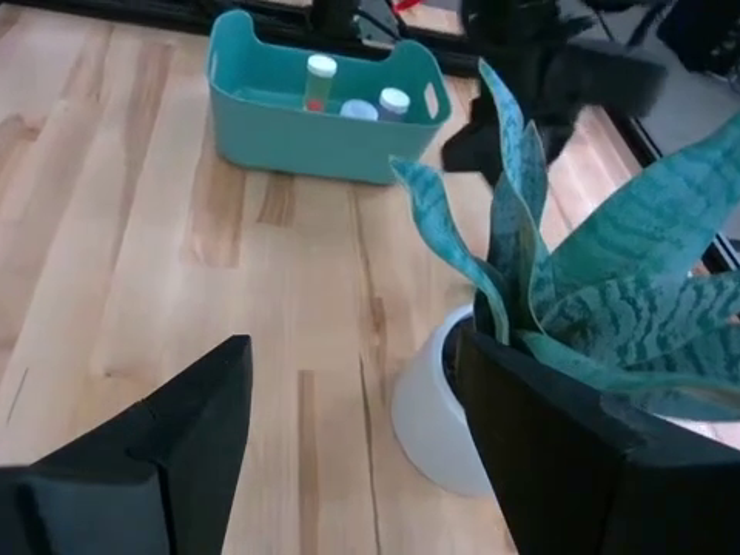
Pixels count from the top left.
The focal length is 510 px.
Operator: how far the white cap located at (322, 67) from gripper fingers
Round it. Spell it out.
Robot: forty-one centimetres
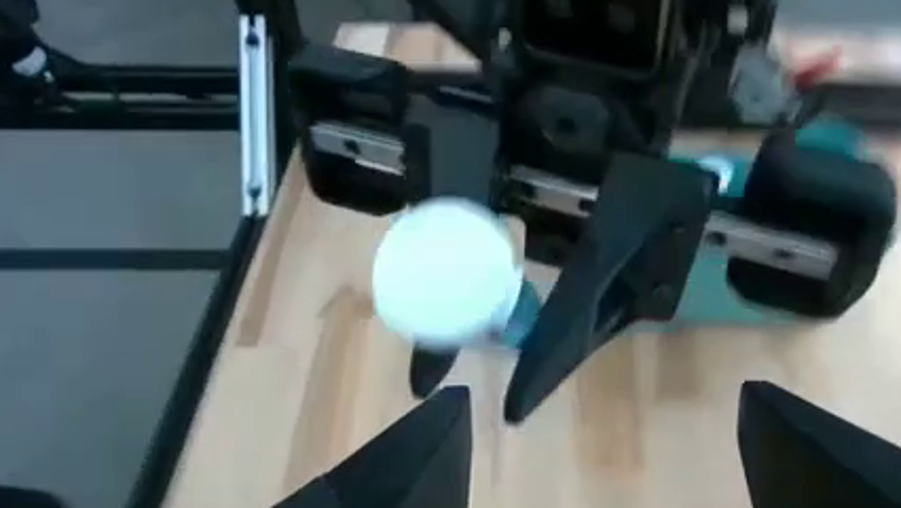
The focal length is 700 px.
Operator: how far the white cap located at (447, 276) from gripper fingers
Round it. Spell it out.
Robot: four centimetres
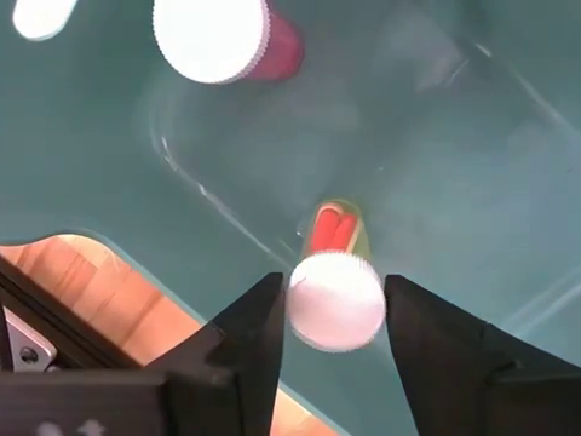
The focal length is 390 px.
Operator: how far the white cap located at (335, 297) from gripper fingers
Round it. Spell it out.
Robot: one centimetre
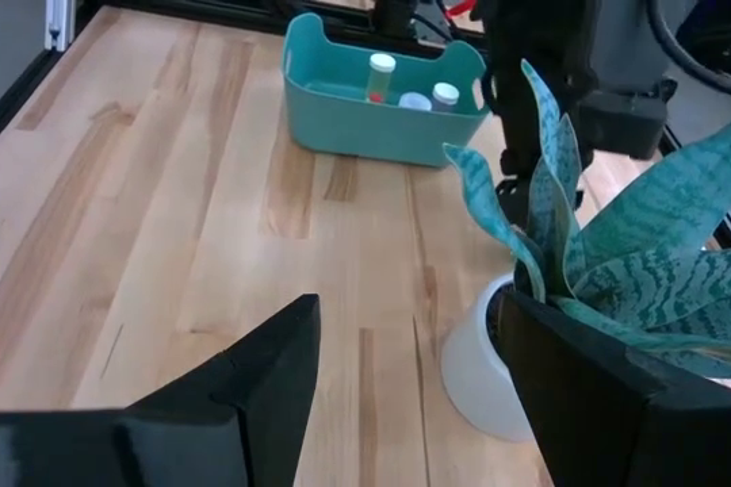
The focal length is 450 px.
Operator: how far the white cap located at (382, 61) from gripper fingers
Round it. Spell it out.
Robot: forty-one centimetres
